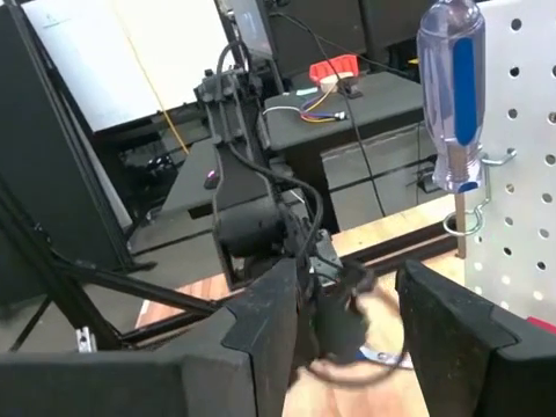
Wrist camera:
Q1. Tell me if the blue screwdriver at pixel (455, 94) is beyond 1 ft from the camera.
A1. No.

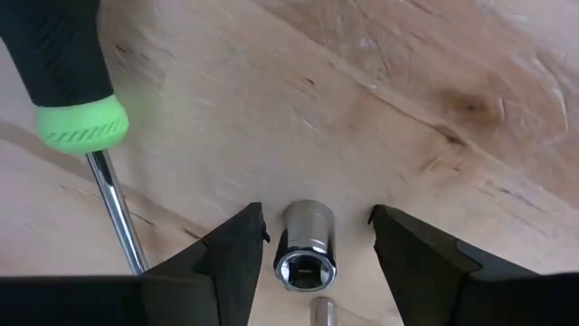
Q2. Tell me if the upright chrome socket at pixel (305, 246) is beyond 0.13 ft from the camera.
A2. Yes.

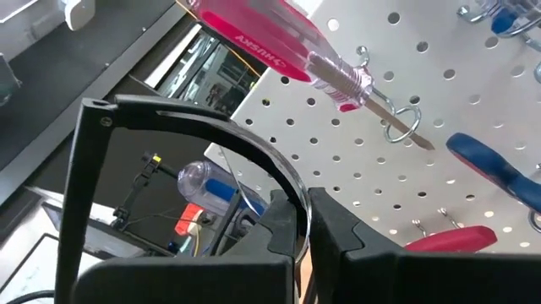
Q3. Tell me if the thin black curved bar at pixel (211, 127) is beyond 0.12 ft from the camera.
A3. Yes.

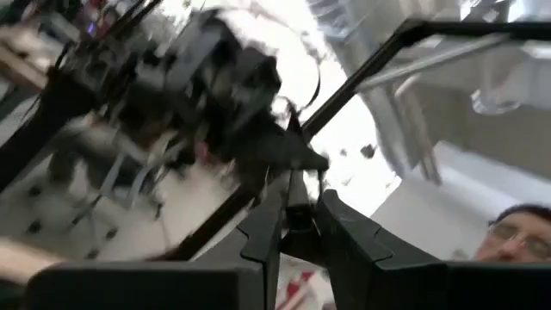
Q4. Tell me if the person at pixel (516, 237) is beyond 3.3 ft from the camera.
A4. No.

